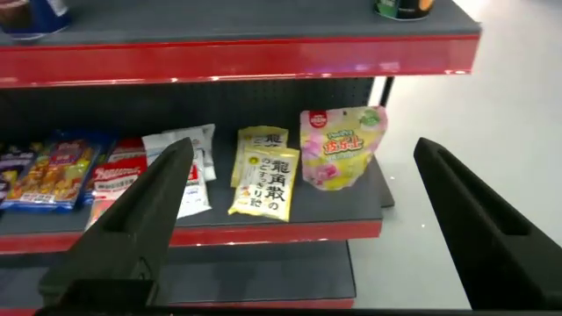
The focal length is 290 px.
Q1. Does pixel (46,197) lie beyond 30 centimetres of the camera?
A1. yes

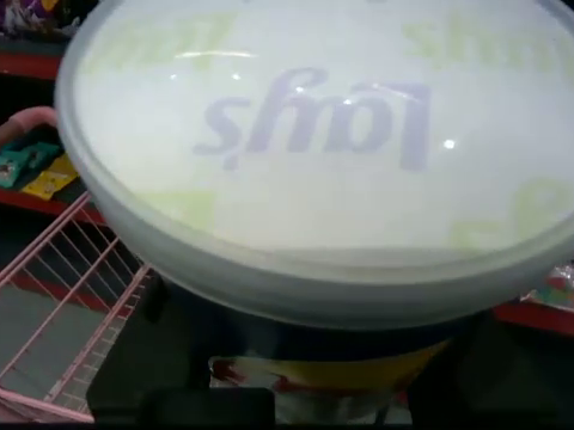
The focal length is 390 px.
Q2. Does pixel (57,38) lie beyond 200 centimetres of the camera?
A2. no

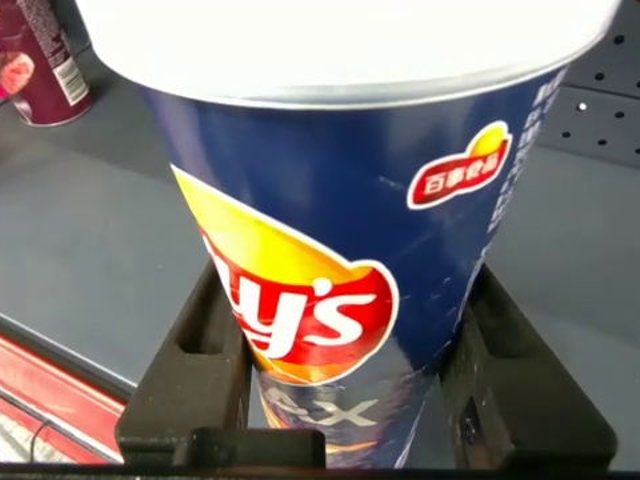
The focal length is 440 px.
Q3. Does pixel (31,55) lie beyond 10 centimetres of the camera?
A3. yes

